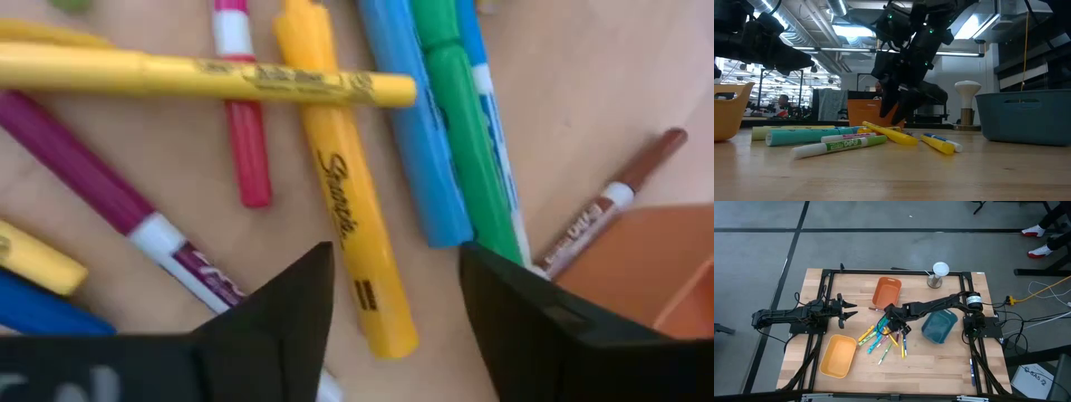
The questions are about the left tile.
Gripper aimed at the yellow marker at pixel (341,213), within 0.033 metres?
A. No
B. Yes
B
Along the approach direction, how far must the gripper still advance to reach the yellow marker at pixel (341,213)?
15 millimetres
